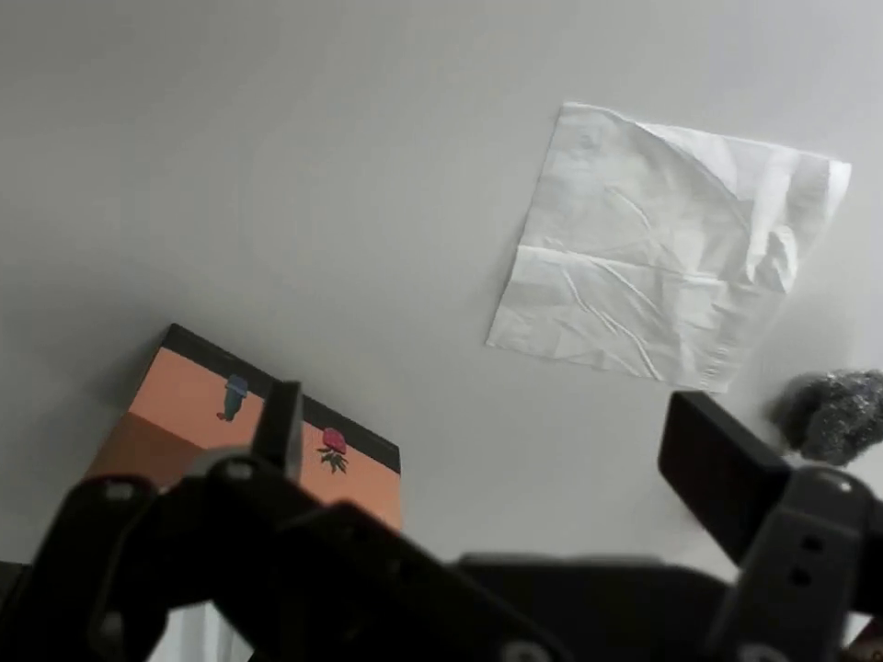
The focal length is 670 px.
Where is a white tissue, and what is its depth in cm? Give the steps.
Position in the image: (681, 214)
Opposite edges: (526, 221), (793, 280)
Size in pixels = √((793 - 526)² + (280 - 221)²) = 273 px
Real size ≈ 21.7 cm
Distance from the camera = focal length × real size / size in pixels = 670 × 21.7 / 273 = 53.3 cm
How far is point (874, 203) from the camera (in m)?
0.496
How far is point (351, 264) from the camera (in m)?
0.532
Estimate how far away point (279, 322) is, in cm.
56.3
